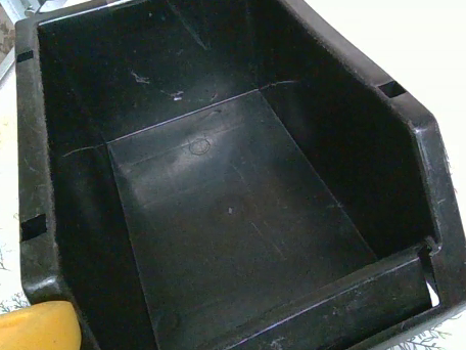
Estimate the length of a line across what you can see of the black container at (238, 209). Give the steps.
Actual size ≈ 12.1 cm
Opposite edges: (21, 249), (439, 133)
Size in pixels = √((439 − 21)² + (249 − 133)²) = 434 px
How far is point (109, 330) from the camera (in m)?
0.114
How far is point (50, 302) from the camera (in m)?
0.089
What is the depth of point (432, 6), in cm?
30.2
